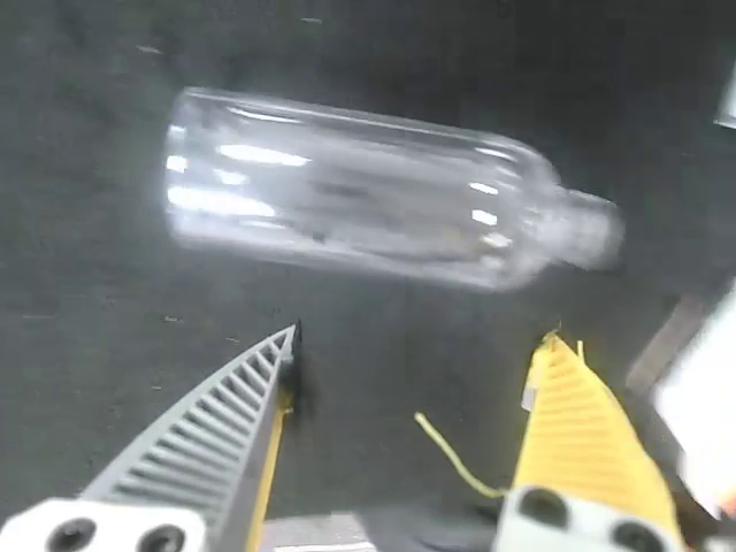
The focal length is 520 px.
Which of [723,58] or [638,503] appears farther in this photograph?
[723,58]

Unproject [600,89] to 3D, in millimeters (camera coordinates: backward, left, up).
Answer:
(-153, -68, 56)

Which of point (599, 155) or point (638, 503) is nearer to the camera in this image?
point (638, 503)

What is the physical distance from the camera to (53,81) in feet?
0.61

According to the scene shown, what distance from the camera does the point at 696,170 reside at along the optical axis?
156 millimetres

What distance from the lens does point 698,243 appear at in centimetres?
16.3

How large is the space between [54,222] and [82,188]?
0.02m

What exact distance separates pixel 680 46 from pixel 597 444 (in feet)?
0.39

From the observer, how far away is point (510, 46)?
6.05 inches

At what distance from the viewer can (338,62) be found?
0.540 feet

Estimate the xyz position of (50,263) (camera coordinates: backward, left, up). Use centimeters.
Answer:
(-21.7, 13.2, 0.7)

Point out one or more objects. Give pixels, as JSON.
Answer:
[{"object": "clear bottle", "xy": [358, 191]}]

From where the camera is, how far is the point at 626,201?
163mm

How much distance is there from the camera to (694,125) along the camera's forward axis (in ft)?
0.50

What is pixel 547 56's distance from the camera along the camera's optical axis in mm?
152

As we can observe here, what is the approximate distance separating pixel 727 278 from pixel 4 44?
0.842ft

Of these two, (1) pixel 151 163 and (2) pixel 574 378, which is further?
(1) pixel 151 163

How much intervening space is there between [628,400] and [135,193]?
0.20 metres
